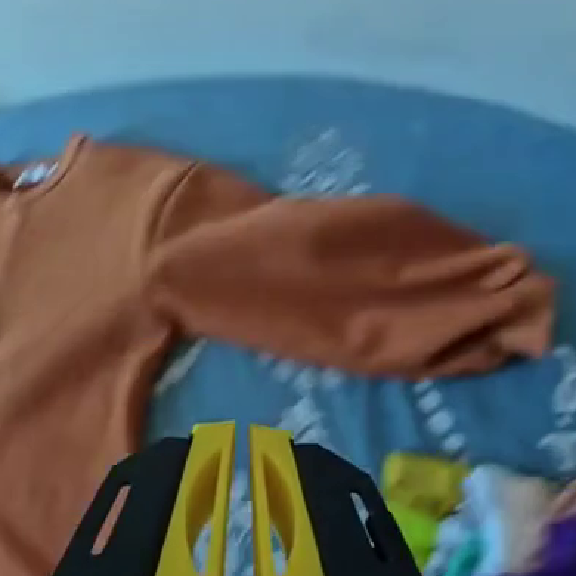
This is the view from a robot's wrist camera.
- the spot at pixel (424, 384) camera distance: 46.1cm.
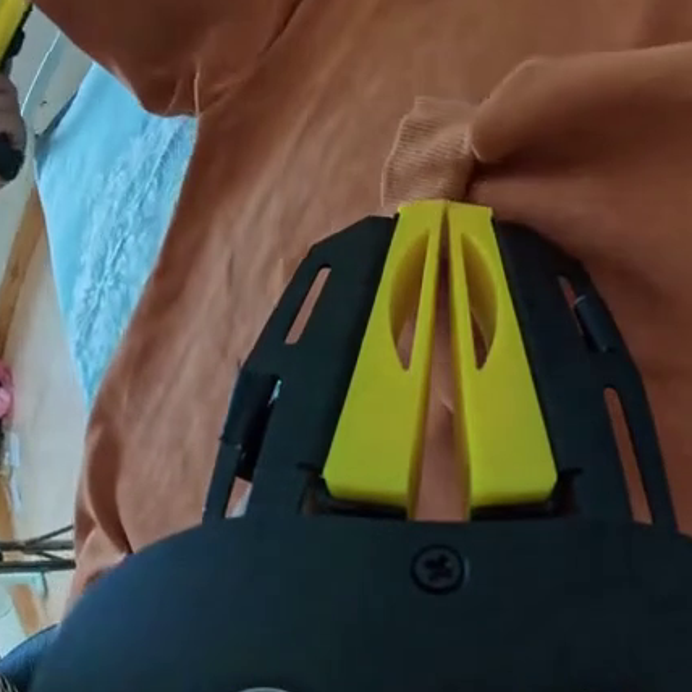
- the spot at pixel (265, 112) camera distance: 39.0cm.
